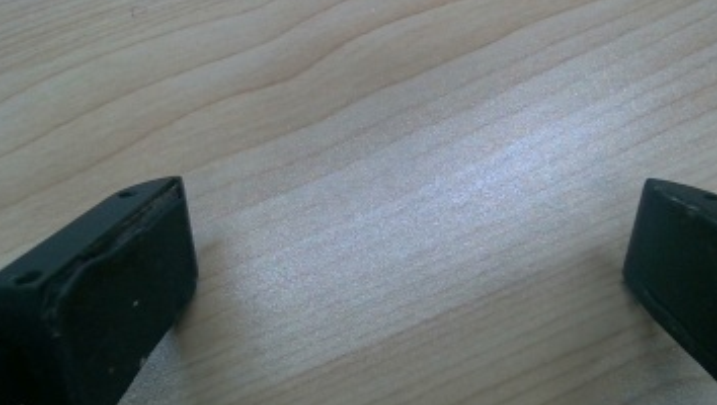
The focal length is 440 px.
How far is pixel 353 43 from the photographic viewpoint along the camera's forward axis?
0.126m

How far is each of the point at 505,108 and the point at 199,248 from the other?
0.087m

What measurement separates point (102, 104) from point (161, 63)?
0.019 metres

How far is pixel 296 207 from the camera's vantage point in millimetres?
109

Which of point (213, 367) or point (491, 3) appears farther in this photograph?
point (491, 3)

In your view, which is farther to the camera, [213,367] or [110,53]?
[110,53]

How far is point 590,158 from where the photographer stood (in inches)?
4.43

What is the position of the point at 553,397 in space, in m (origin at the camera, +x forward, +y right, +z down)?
(0.093, 0.043, 0.042)

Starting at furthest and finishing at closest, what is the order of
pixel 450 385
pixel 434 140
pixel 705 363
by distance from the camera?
pixel 434 140 → pixel 450 385 → pixel 705 363

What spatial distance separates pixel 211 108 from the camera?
11.9 cm

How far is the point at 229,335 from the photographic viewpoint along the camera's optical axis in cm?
9.9

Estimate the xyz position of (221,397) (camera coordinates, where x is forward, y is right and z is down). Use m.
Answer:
(0.095, -0.029, 0.041)

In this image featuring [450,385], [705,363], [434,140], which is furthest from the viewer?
[434,140]

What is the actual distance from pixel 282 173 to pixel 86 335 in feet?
0.193

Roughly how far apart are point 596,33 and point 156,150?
0.422ft

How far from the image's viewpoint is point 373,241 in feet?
0.347

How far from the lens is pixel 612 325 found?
98 mm

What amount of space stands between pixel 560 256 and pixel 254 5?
11.0 centimetres

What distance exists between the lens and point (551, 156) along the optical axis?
11.3cm

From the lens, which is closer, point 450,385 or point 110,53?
point 450,385

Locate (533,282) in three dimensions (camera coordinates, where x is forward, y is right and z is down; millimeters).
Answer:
(102, 41, 19)

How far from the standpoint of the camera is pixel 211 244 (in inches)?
4.18

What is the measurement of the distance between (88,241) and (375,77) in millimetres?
82
